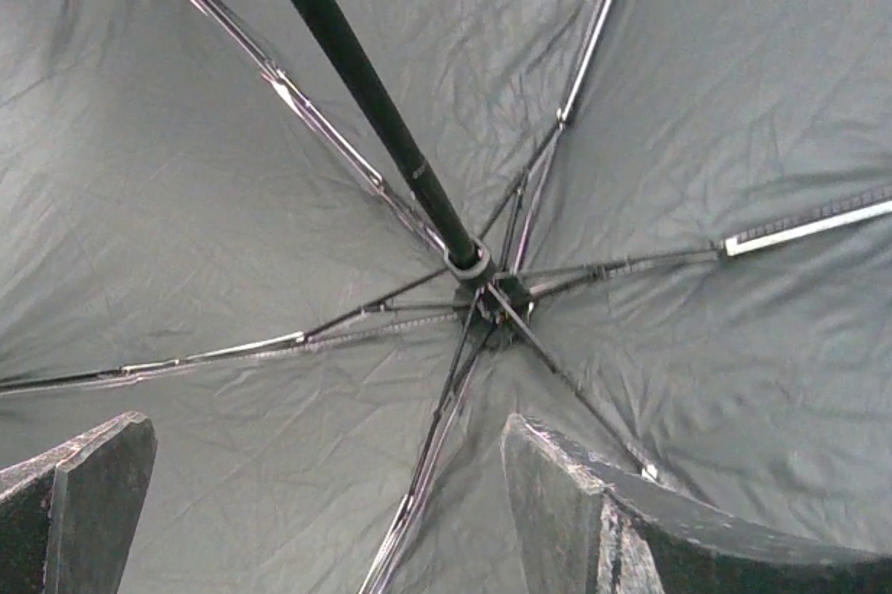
To slide the umbrella at pixel x=307, y=260 away from the centre of the photo, which side of it should you push on, left or right? -> Right
When the umbrella at pixel x=307, y=260 is dragged toward the photo's centre, which side of it leads, left or right? -> Right
